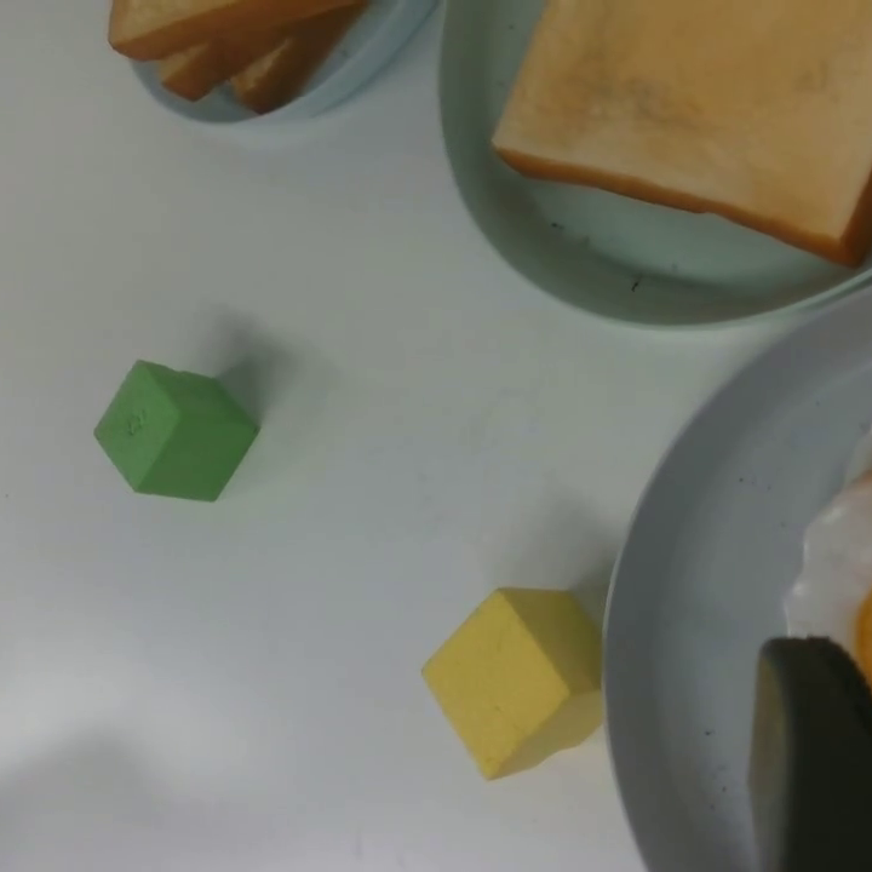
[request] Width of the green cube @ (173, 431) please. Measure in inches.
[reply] Approximately 1.9 inches.
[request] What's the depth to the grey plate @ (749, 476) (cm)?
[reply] About 28.0 centimetres from the camera.
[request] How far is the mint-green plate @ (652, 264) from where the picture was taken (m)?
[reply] Approximately 0.308 metres.
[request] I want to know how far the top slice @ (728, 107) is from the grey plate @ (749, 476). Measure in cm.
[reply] I get 9.5 centimetres.
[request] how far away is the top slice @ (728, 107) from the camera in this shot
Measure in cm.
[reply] 28.1 centimetres, roughly.
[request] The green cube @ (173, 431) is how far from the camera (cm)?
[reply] The green cube @ (173, 431) sits about 37.0 centimetres away.
